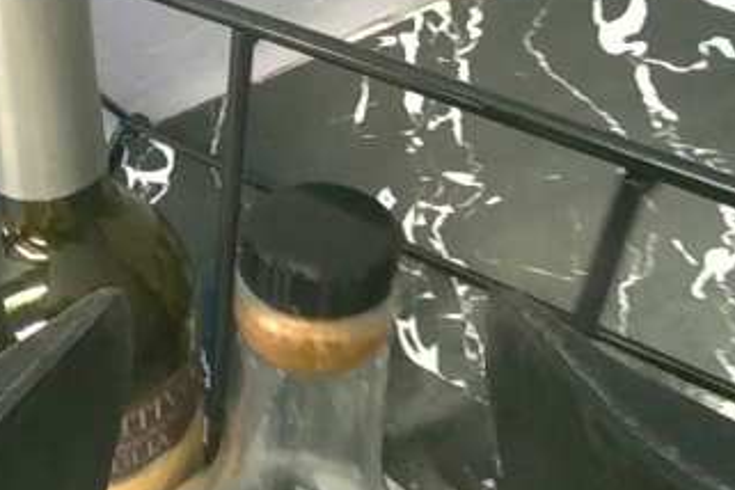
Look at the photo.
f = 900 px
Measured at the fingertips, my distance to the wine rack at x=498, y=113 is 5.1cm.
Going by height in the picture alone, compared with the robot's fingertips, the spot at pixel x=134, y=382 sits lower.
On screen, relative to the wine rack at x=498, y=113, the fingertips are lower.
